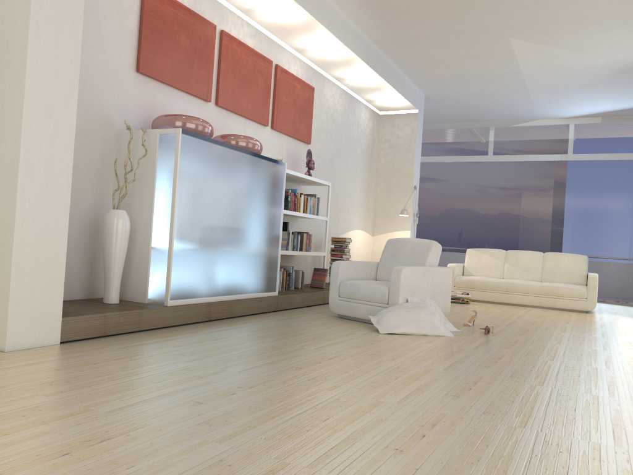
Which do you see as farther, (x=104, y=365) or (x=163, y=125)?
(x=163, y=125)

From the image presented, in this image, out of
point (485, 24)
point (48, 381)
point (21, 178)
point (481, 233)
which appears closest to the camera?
point (48, 381)

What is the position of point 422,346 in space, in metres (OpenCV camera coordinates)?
(0.81, 0.83, 4.18)

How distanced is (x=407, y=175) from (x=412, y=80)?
1.63 metres

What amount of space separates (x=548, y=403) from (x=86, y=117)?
12.5 ft

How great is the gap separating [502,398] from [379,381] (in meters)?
0.63

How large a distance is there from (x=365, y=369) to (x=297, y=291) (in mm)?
3211

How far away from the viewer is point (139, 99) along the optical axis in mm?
4798

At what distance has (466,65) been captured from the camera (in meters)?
8.31

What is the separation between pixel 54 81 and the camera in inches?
128

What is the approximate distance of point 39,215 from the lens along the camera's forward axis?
321 cm

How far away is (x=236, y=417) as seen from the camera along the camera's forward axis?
2205 mm

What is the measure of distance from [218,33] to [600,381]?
15.5 ft

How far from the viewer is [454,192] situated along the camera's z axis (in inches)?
661

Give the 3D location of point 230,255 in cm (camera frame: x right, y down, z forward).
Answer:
(-78, 17, 496)

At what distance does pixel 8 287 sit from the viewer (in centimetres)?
308

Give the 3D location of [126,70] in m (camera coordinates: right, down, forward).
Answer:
(-1.61, -1.41, 4.65)

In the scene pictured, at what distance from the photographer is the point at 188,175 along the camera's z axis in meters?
4.41

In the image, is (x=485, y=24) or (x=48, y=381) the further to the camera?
(x=485, y=24)

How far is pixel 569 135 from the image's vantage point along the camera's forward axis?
10.9 metres

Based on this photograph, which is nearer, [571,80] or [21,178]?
[21,178]

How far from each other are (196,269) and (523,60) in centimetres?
595

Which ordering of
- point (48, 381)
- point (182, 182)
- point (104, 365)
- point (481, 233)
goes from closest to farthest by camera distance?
point (48, 381) → point (104, 365) → point (182, 182) → point (481, 233)
